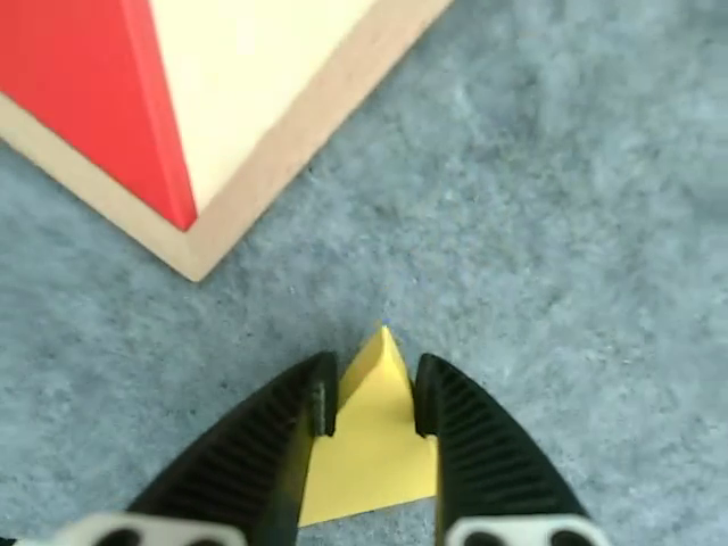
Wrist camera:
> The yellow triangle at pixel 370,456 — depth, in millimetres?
124
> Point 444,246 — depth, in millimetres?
119
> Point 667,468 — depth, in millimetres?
145
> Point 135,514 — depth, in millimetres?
74
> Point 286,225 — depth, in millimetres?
120
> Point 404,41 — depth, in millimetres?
96
